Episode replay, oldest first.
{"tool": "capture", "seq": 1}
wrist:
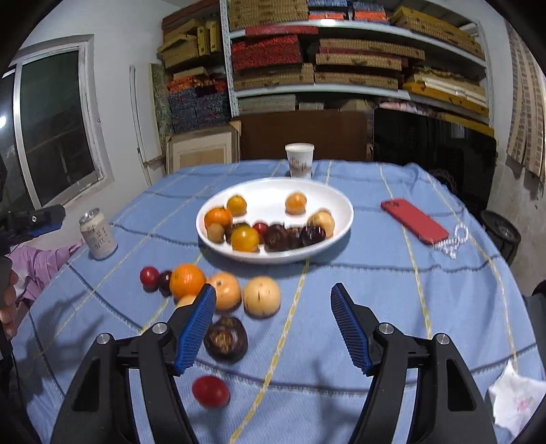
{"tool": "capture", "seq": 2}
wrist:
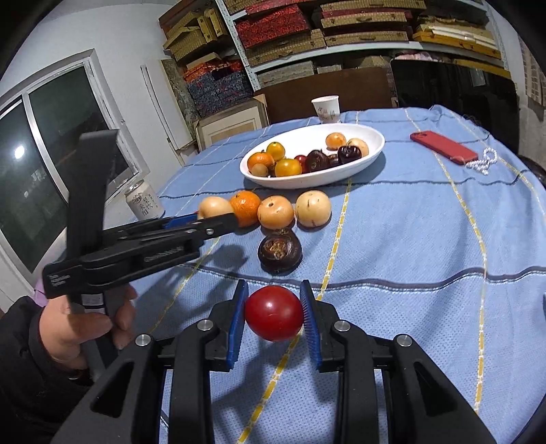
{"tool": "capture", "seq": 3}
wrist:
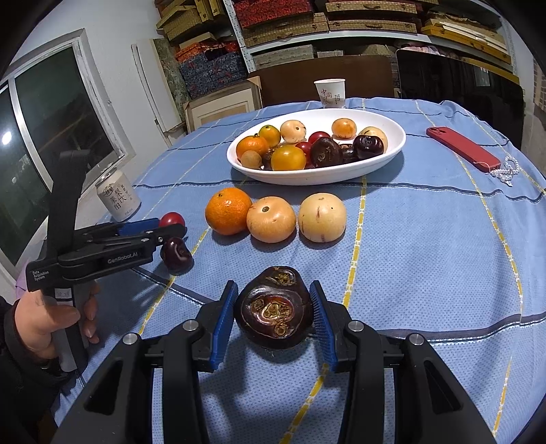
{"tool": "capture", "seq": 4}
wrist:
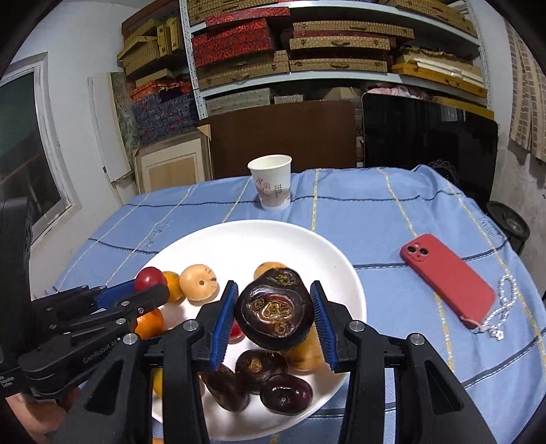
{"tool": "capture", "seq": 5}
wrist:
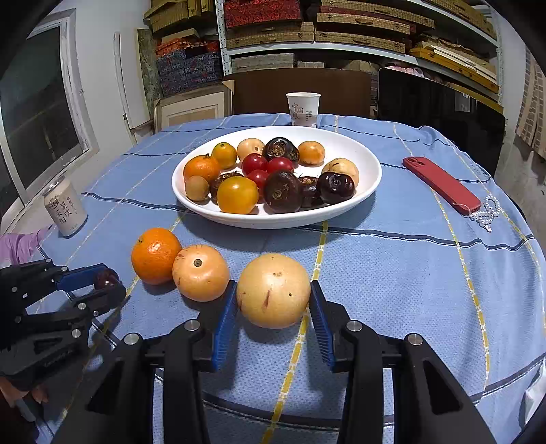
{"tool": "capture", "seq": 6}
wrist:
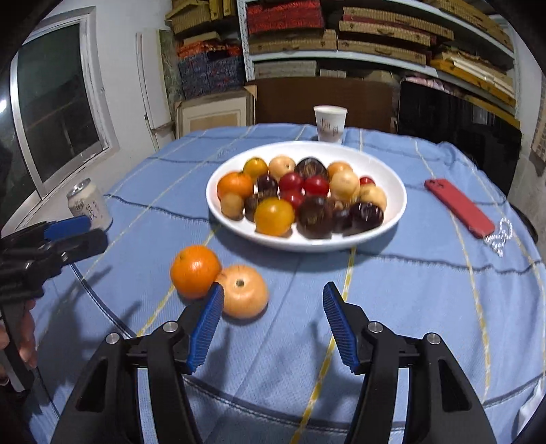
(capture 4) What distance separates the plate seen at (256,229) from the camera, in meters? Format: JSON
{"estimate_m": 0.277}
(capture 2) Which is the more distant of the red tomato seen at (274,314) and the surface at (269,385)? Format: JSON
{"estimate": "surface at (269,385)"}
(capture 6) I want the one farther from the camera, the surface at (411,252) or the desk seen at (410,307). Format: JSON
{"estimate": "surface at (411,252)"}
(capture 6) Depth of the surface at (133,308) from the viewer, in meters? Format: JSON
{"estimate_m": 0.171}
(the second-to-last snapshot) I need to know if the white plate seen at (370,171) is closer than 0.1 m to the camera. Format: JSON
{"estimate": false}
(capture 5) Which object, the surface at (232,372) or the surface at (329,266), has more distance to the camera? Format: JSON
{"estimate": "surface at (329,266)"}
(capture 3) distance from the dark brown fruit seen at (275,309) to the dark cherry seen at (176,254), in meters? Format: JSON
{"estimate_m": 0.122}
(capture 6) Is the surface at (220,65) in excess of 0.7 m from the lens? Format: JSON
{"estimate": true}
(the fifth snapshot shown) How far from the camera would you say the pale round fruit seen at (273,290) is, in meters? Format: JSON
{"estimate_m": 0.103}
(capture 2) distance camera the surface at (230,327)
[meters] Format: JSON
{"estimate_m": 0.080}
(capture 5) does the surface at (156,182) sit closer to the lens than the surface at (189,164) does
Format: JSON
{"estimate": false}
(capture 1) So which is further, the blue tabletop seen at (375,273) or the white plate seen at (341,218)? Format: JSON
{"estimate": "white plate"}
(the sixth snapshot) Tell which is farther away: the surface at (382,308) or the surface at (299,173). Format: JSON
{"estimate": "surface at (299,173)"}
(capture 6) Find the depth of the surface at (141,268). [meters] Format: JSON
{"estimate_m": 0.209}
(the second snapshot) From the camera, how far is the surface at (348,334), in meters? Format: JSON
{"estimate_m": 0.070}
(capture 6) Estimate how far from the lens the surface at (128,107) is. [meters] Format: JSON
{"estimate_m": 0.944}
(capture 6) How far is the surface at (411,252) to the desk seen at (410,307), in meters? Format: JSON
{"estimate_m": 0.069}
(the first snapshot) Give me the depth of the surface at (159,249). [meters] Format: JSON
{"estimate_m": 0.330}
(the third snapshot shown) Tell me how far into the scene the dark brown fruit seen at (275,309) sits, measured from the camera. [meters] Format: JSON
{"estimate_m": 0.100}
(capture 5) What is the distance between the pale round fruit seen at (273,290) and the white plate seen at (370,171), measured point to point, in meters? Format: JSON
{"estimate_m": 0.191}
